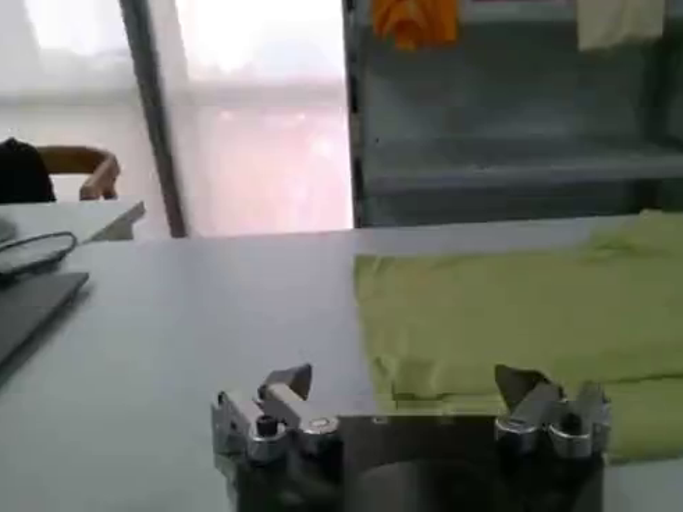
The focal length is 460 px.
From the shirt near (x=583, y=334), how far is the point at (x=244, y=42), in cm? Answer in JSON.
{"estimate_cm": 151.1}
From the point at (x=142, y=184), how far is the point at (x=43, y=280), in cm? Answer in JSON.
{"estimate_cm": 141.4}
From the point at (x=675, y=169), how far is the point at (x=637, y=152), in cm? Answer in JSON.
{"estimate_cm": 13.2}
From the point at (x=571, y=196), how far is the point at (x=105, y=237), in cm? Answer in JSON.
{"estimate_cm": 135.4}
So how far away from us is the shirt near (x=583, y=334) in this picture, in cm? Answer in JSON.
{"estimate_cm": 33.9}
